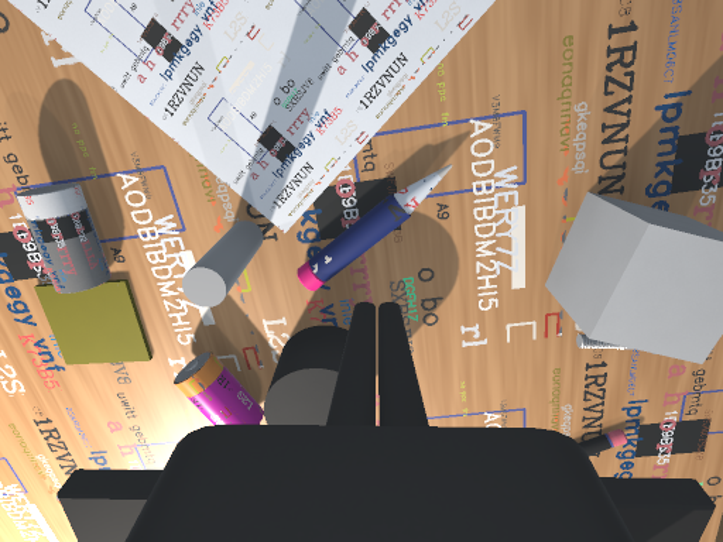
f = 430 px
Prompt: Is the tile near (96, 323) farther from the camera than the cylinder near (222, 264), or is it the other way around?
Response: tile

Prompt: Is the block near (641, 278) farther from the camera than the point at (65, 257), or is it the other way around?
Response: point at (65, 257)

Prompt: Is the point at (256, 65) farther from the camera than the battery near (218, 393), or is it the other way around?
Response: battery near (218, 393)

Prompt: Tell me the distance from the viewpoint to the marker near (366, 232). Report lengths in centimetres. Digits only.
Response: 21.0

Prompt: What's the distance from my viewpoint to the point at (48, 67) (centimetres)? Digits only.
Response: 19.8

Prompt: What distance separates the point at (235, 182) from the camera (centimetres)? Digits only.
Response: 21.7

